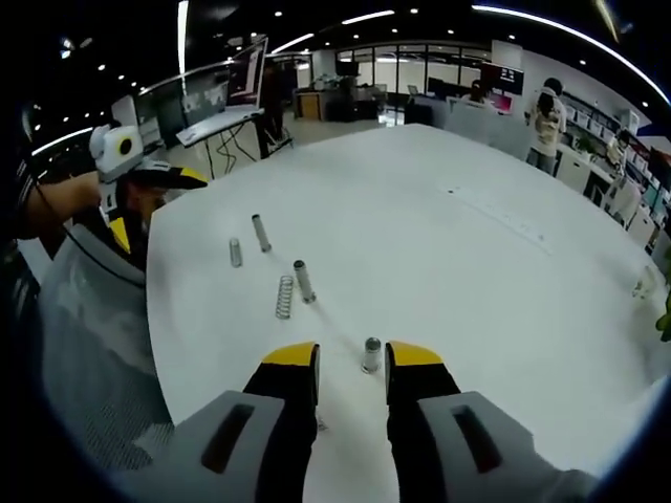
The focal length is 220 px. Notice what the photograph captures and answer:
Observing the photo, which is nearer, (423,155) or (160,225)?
(160,225)

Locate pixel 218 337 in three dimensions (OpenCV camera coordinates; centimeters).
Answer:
(-14.1, 10.1, 20.7)

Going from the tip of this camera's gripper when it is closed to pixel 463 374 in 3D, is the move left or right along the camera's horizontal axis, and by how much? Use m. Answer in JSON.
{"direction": "right", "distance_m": 0.112}

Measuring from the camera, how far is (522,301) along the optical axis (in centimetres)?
21.6

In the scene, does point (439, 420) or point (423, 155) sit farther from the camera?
point (423, 155)

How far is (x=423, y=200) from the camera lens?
1.309 feet

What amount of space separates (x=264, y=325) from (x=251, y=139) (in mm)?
3950

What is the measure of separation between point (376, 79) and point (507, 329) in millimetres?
6362

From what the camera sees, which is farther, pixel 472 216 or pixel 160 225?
pixel 160 225

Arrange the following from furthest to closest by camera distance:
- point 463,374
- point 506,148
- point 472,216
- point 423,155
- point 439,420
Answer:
point 506,148 > point 423,155 > point 472,216 > point 463,374 > point 439,420

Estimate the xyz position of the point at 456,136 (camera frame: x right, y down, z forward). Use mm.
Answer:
(519, -517, 835)

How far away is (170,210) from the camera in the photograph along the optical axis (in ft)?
1.469

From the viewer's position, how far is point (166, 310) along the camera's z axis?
229 mm

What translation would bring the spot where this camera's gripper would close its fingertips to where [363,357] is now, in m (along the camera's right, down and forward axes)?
(0.014, 0.042, 0.067)

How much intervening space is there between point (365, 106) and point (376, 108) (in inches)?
12.24

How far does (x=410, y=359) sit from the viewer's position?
0.086 m

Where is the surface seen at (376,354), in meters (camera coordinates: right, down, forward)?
(0.026, 0.083, 0.159)

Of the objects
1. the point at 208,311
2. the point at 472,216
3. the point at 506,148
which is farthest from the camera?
the point at 506,148

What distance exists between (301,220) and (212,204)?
0.245 metres

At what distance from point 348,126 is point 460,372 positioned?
15.666 ft

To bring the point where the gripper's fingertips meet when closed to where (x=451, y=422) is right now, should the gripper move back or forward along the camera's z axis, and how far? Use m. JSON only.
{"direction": "back", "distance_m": 0.083}

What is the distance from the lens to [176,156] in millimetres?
3445

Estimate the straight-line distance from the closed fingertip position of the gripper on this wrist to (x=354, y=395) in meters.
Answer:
0.078

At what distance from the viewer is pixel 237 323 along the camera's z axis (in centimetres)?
22.2

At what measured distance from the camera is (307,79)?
445.2 cm

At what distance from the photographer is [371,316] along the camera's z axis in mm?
226

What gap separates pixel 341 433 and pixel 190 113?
20.137 ft
